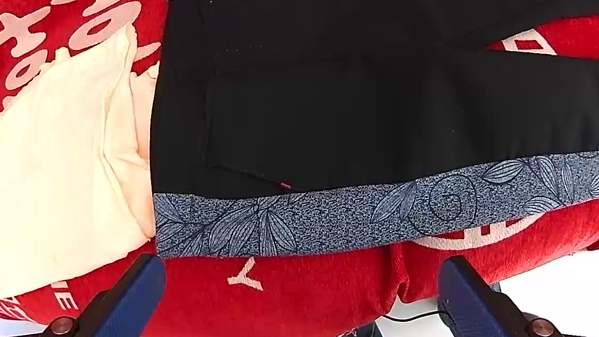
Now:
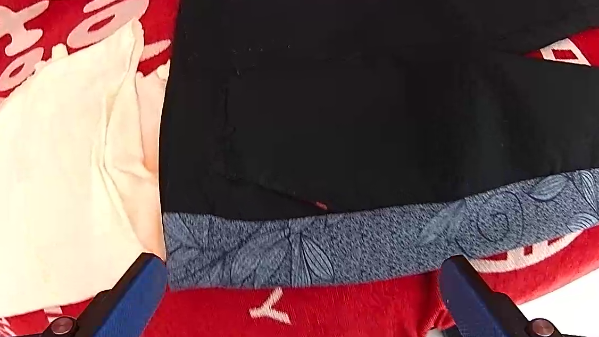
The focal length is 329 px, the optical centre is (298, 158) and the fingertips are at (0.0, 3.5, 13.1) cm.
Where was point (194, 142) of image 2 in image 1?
[179, 133]
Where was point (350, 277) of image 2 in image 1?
[311, 248]
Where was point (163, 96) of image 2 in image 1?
[153, 94]
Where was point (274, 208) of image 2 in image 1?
[246, 189]
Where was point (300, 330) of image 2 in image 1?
[272, 297]
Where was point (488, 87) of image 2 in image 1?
[446, 79]
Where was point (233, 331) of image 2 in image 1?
[215, 299]
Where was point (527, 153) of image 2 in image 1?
[485, 140]
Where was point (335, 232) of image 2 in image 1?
[297, 209]
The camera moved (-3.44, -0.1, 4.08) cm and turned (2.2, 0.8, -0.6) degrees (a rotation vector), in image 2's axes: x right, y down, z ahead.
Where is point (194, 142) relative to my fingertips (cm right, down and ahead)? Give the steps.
In image 1: (179, 133)
Lens distortion: too large to triangulate
Depth ≈ 26.8 cm
Right of the camera ≈ -8.8 cm
Down from the camera ≈ -1.3 cm
Offset = (right, down, depth) - fingertips = (-8.8, -1.3, 26.8) - (0.0, 3.5, 13.1) = (-8.8, -4.8, 13.7) cm
Between the fingers? no
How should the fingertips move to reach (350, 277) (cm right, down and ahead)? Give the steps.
In image 1: (311, 248)
Lens distortion: too large to triangulate
Depth ≈ 24.8 cm
Right of the camera ≈ 4.2 cm
Down from the camera ≈ 9.5 cm
Offset = (right, down, depth) - fingertips = (4.2, 9.5, 24.8) - (0.0, 3.5, 13.1) = (4.2, 6.0, 11.7) cm
Between the fingers? no
